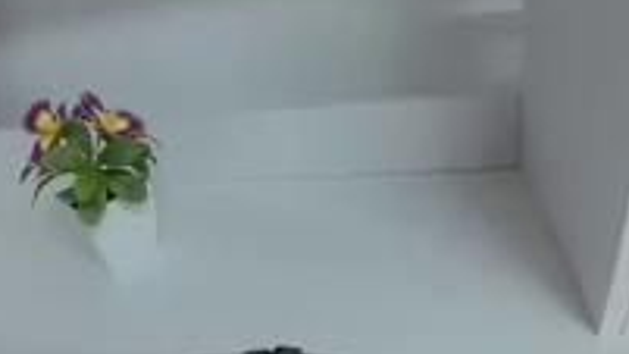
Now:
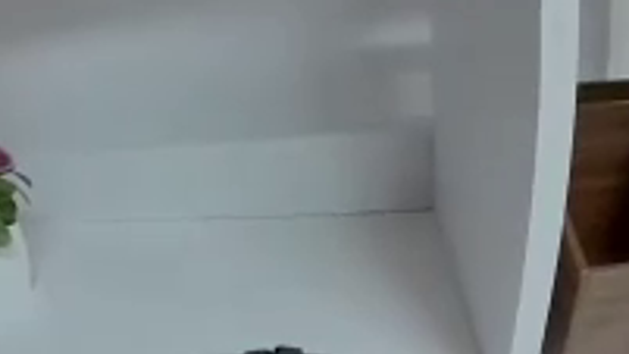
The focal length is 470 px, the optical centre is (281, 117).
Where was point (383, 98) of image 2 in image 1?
[469, 65]
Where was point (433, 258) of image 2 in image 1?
[525, 210]
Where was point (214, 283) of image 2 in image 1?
[328, 232]
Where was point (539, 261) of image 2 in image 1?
out of view
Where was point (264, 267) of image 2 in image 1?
[372, 218]
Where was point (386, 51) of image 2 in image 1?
[473, 20]
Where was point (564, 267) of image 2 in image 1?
out of view
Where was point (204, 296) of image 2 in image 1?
[322, 243]
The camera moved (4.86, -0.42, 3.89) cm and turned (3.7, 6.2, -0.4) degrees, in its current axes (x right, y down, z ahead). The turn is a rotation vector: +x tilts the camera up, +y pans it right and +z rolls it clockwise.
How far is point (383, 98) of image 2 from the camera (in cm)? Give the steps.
Same point in image 1: (469, 65)
Lens distortion: too large to triangulate
Depth by eye ~ 50.0 cm
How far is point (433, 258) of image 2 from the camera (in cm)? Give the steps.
Same point in image 1: (525, 210)
Lens distortion: too large to triangulate
Depth by eye ~ 34.5 cm
